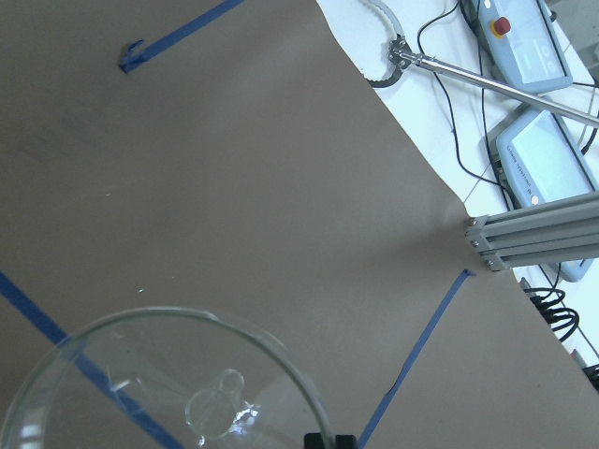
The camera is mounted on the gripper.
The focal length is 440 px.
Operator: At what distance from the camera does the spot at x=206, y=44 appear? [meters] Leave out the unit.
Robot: 0.408
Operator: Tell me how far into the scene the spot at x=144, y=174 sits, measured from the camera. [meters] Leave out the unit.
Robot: 0.360
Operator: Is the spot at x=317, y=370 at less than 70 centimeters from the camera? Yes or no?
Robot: Yes
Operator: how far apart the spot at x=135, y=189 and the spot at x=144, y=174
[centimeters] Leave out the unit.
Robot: 1.5
